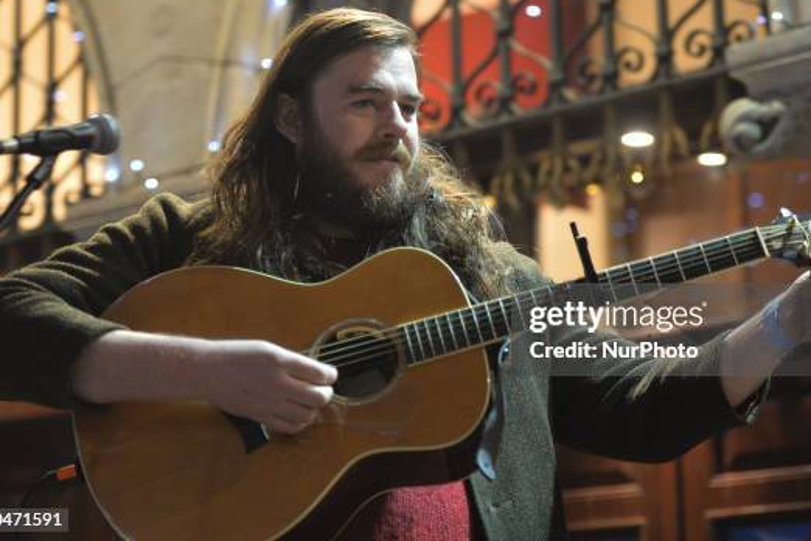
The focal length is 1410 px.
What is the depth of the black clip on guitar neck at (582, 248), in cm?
199.0
